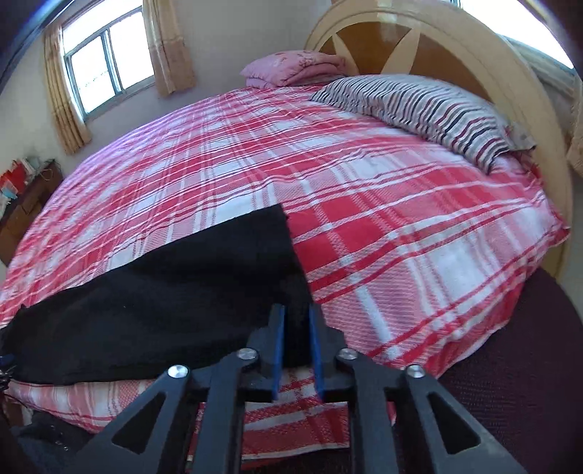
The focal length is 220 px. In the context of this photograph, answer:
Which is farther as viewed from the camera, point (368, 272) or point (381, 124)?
point (381, 124)

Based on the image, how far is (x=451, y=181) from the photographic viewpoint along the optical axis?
19.9 centimetres

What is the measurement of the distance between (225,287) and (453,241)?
0.18 m

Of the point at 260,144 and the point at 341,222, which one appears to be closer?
the point at 341,222

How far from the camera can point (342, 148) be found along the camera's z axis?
31.9 centimetres

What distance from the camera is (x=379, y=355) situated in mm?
110

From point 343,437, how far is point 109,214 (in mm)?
527

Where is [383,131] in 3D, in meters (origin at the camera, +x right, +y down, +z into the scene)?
(0.184, -0.242, 0.381)

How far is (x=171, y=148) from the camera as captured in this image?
52.0 centimetres

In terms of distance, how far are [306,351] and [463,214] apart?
0.18m

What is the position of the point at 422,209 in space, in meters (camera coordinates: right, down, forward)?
(0.114, -0.037, 0.171)

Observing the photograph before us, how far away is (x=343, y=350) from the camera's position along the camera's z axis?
0.08 meters

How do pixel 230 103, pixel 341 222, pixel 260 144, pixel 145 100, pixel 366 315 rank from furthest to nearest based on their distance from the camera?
pixel 145 100 → pixel 230 103 → pixel 260 144 → pixel 341 222 → pixel 366 315

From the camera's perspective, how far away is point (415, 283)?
13.2cm

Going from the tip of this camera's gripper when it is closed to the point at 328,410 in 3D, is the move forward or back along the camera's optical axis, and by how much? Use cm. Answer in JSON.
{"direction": "back", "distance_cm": 2.8}

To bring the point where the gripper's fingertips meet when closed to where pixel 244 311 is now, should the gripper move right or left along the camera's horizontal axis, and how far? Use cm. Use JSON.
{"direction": "left", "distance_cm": 3.2}

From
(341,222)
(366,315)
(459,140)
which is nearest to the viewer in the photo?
(366,315)

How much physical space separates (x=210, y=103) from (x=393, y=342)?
4.122ft

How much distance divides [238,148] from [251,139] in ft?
0.15

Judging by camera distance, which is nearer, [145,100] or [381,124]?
[381,124]

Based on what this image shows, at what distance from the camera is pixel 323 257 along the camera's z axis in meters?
0.16

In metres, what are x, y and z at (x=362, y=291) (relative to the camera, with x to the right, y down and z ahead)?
(0.045, 0.026, 0.139)

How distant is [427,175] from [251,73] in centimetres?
129.2

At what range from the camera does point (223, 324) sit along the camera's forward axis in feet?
0.43

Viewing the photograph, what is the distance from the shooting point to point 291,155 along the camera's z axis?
34.1 centimetres

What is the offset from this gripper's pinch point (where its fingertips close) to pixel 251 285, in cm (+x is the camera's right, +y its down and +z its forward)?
(-2.8, -1.5, 1.4)

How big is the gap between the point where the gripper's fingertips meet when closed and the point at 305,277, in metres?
0.03
